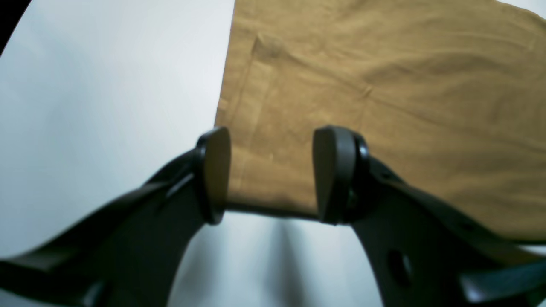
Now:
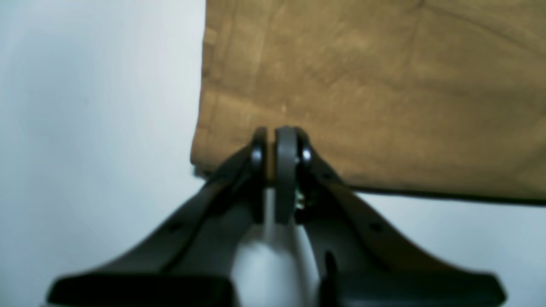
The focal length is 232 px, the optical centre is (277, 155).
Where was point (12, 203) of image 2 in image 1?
[44, 217]
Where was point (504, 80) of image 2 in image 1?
[424, 147]
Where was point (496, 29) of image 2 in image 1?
[417, 114]
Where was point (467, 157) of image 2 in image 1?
hidden
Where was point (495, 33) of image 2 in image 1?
[416, 116]
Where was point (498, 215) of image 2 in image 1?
hidden
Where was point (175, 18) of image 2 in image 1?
[199, 89]
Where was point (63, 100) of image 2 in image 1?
[104, 140]
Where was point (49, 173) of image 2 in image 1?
[82, 194]
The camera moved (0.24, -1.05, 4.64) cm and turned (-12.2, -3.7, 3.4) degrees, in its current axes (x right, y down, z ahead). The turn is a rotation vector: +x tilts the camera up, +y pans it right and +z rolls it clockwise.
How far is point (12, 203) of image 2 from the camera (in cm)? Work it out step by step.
In image 1: (44, 217)
Lens distortion: too large to triangulate
Depth by eye: about 13.3 cm
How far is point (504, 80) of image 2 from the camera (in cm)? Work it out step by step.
In image 1: (424, 147)
Lens distortion: small
Without the rotation = (424, 147) rotated by (12.2, 3.7, -3.4) degrees = (449, 85)
Disparity in x = 449 - 504 = -55 px
Pixels from centre = 449 - 277 = 172 px
Depth = (focal length * move right - pixels from centre * move ahead) / disparity = (232 * 0.24 - 172 * 4.64) / (-55) = (55.68 - 798.08) / (-55) = -742.4 / (-55) = 13.5 cm
